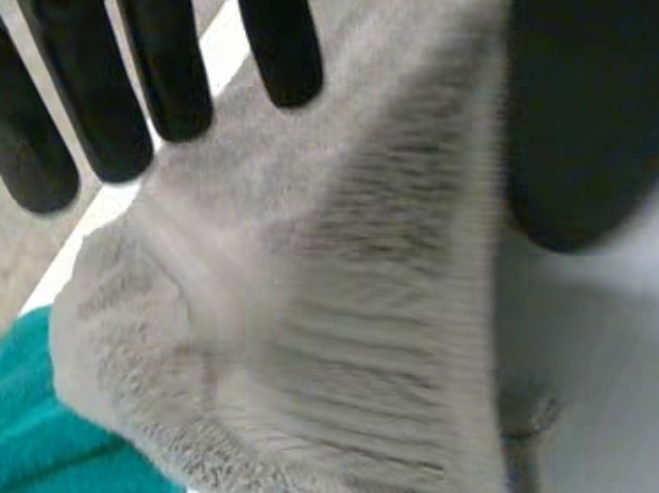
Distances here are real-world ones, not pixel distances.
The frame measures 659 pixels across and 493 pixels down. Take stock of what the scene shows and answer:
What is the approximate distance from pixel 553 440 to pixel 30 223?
0.545m

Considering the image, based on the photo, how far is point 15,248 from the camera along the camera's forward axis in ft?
1.942

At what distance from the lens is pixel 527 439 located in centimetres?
16.0

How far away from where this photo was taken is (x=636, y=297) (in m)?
0.162

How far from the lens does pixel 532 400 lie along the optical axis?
16.5 centimetres

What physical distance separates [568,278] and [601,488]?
0.171ft

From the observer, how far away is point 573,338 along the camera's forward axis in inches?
6.56

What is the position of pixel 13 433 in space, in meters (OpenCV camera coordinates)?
(-0.124, 0.074, 0.260)

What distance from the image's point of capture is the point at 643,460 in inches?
5.59

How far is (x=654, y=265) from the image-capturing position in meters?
0.164

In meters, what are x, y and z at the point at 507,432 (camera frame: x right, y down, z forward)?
(0.040, 0.042, 0.165)

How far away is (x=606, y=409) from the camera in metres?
0.152

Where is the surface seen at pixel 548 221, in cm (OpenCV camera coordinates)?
(5.6, -0.7, 18.8)

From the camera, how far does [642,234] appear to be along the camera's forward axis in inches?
6.71
